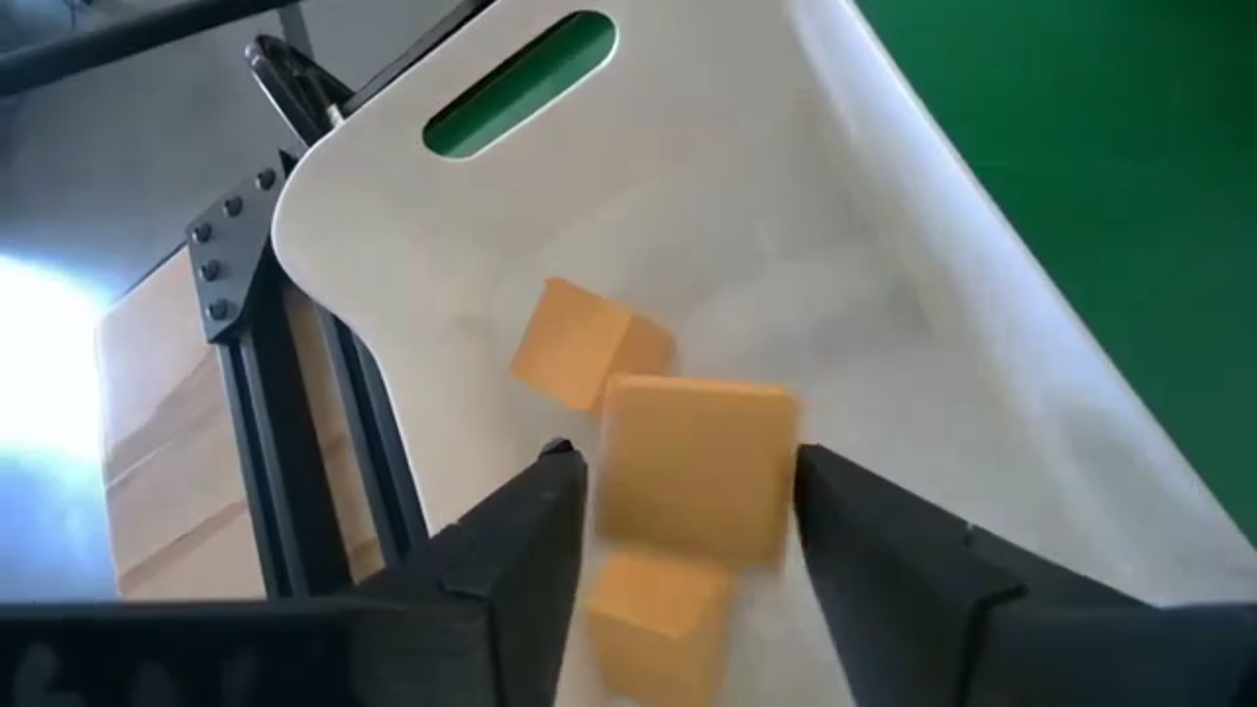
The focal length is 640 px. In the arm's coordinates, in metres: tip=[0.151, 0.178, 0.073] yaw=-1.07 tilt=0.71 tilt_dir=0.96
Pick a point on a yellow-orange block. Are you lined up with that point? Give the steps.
Yellow-orange block: at (696, 466)
Where the gripper would land, going straight down: (692, 469)
Offset right in the picture ≈ 0.002 m
Offset up in the picture ≈ 0.000 m
Picture right, in the arm's axes = (cos(yaw), sin(yaw)) = (cos(-1.07), sin(-1.07)) = (0.480, -0.877)
Picture up, in the arm's axes = (-sin(yaw), cos(yaw)) = (0.877, 0.480)
Move = offset right * picture right + offset up * picture up = 0.002 * (0.480, -0.877) + 0.000 * (0.877, 0.480) = (0.001, -0.002) m
New position = tip + move = (0.151, 0.178) + (0.001, -0.002) = (0.152, 0.176) m
Distance to move = sqrt(0.001^2 + (-0.002)^2) = 0.002 m
Lined up (within 0.02 m)? 0.002 < 0.02, so yes
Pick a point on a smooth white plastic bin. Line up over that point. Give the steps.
Smooth white plastic bin: at (943, 336)
Where the gripper would land, going straight down: (692, 469)
Offset right in the picture ≈ 0.050 m
Offset up in the picture ≈ 0.039 m
Picture right, in the arm's axes = (cos(yaw), sin(yaw)) = (cos(-1.07), sin(-1.07)) = (0.480, -0.877)
Picture up, in the arm's axes = (-sin(yaw), cos(yaw)) = (0.877, 0.480)
Move = offset right * picture right + offset up * picture up = 0.050 * (0.480, -0.877) + 0.039 * (0.877, 0.480) = (0.058, -0.025) m
New position = tip + move = (0.151, 0.178) + (0.058, -0.025) = (0.209, 0.153) m
Distance to move = sqrt(0.058^2 + (-0.025)^2) = 0.063 m
Lined up to begin with (within 0.02 m)? 0.063 >= 0.02, so no
